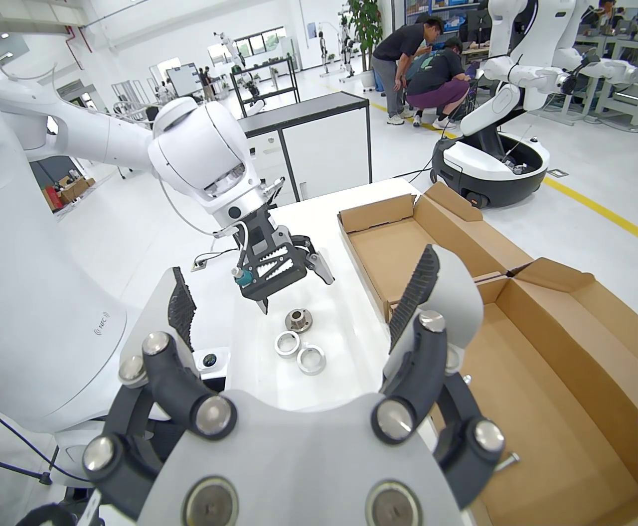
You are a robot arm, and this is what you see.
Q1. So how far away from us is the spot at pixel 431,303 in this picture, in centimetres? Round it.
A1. 8 centimetres

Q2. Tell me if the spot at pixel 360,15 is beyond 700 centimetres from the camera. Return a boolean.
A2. false

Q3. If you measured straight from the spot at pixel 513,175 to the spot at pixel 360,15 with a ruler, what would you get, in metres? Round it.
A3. 4.73 metres

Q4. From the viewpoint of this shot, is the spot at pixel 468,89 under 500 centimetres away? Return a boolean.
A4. true

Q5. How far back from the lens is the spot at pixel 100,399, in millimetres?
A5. 327 millimetres

